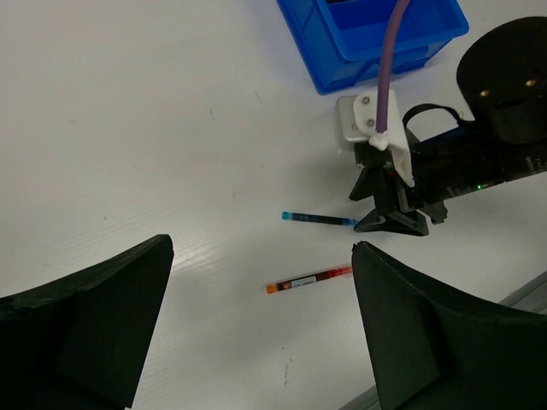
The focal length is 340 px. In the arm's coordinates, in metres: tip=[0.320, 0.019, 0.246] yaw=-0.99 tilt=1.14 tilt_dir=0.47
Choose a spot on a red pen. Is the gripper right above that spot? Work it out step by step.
Red pen: pixel (308, 278)
Spot straight below the gripper: (219, 273)
Gap right in the picture ≈ 0.101 m
Gap up in the picture ≈ -0.004 m
Picture right, in the arm's axes = (cos(yaw), sin(yaw)) = (cos(-0.99), sin(-0.99)) = (0.549, -0.836)
Picture up, in the arm's axes = (-sin(yaw), cos(yaw)) = (0.836, 0.549)
Move = gap right * picture right + gap up * picture up = 0.101 * (0.549, -0.836) + (-0.004) * (0.836, 0.549) = (0.052, -0.087) m
Target = tip + move = (0.320, 0.019) + (0.052, -0.087) = (0.372, -0.068) m
Distance to move = sqrt(0.052^2 + (-0.087)^2) = 0.101 m
Lined up (within 0.02 m)? 0.101 >= 0.02, so no
